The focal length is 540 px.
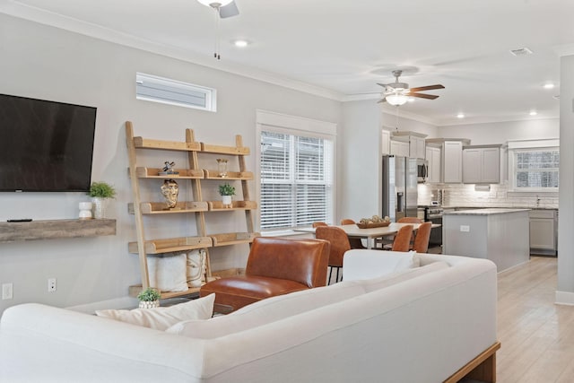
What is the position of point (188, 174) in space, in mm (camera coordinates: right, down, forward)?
(-1040, -180, 5680)

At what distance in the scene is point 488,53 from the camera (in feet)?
19.7

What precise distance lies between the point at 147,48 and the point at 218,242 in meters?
2.20

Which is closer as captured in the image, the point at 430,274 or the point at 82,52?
the point at 430,274

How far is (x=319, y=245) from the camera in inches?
167

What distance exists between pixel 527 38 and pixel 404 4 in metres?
1.76

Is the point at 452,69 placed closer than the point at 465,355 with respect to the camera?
No

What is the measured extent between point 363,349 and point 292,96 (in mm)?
5780

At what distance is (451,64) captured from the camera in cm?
648

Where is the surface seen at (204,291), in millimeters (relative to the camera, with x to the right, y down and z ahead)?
(-663, 803, 4289)

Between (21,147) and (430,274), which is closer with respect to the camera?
(430,274)

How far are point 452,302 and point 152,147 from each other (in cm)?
348

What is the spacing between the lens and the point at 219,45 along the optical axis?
5680mm

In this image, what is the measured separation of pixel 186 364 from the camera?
1422mm

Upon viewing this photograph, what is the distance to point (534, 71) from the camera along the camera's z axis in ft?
22.5

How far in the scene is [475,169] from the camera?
1116cm

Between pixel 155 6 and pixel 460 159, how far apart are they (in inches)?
325

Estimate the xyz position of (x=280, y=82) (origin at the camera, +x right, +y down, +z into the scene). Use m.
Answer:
(-0.09, -1.48, 7.25)

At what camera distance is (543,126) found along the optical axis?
10.7 meters

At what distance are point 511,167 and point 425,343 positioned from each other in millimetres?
9299

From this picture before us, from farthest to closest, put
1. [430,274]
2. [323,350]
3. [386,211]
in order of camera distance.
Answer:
1. [386,211]
2. [430,274]
3. [323,350]

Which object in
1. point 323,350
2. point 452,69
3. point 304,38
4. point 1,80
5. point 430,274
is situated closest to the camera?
point 323,350

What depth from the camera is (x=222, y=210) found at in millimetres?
6062
